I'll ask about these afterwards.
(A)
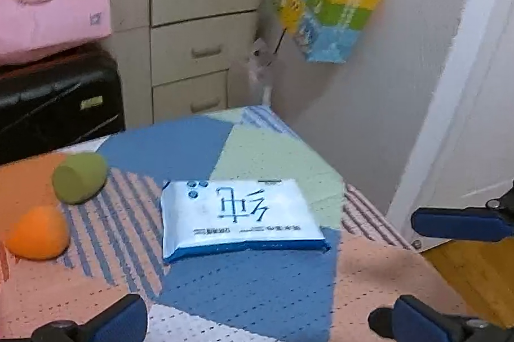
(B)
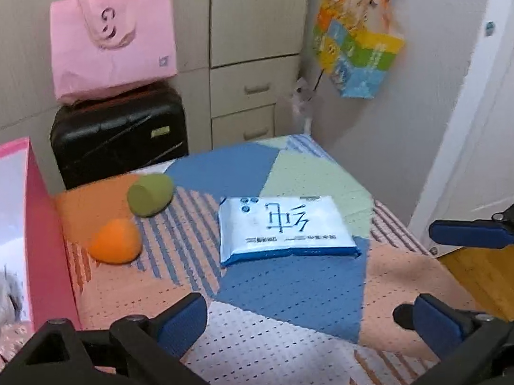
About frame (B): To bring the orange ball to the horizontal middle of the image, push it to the right.
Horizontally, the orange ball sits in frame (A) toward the left.
